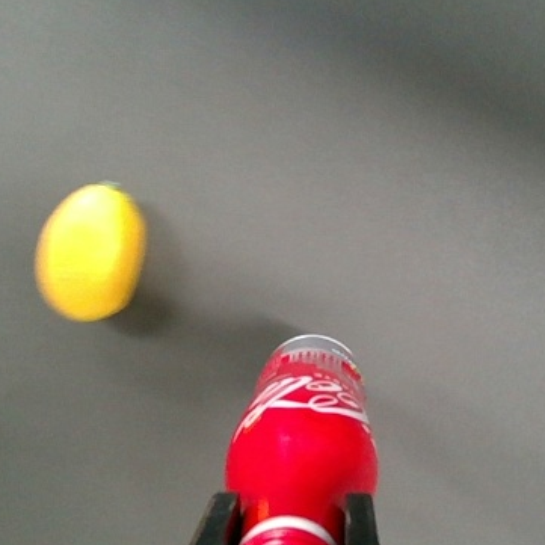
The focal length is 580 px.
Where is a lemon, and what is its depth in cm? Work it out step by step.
Location: (91, 249)
Edges: (77, 319), (104, 182)
Span in pixels = sqrt((104 - 77)^2 + (319 - 182)^2) = 140 px
Real span ≈ 8.3 cm
Distance from the camera = focal length * real span / span in pixels = 580 * 8.3 / 140 = 34.4 cm
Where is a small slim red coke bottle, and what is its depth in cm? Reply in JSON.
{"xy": [302, 453], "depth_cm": 15.6}
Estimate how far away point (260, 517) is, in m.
0.137
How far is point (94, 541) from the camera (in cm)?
41.3
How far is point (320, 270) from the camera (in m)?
0.378
